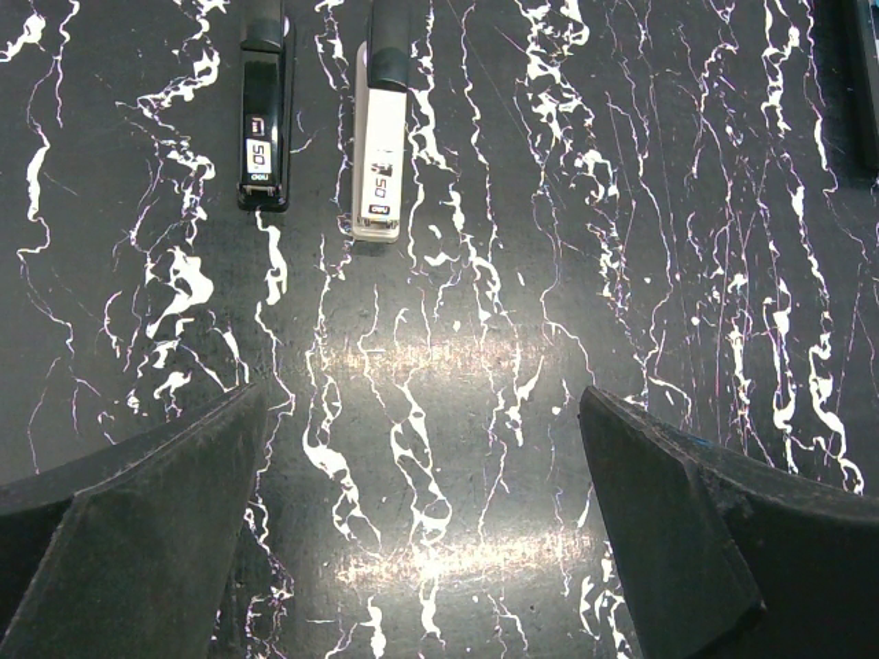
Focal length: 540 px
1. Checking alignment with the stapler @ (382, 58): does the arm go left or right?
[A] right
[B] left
B
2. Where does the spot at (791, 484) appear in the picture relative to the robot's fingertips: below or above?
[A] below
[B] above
A
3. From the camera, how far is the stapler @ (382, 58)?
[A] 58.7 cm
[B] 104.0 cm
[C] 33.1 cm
C
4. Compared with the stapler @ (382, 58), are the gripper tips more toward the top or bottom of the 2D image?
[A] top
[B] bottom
B
